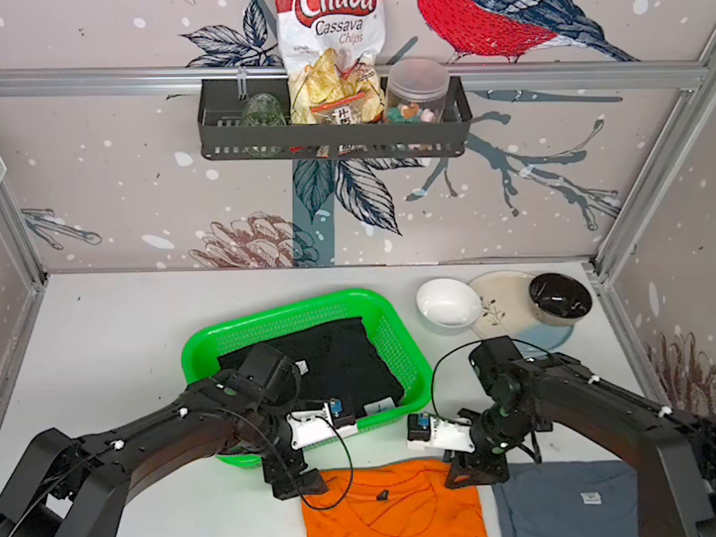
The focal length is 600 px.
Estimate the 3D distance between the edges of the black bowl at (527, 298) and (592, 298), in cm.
12.6
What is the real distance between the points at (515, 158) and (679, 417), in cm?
70.5
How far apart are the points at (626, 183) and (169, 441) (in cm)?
103.0
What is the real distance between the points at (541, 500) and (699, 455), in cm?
39.9
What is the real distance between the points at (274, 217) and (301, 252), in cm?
9.7
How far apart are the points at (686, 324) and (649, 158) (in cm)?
30.3
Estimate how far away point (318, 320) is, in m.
1.07
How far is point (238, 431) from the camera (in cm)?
67.3
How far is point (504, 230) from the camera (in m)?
1.25
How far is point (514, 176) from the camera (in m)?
1.16
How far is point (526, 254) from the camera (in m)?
1.28
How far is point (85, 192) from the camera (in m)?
1.15
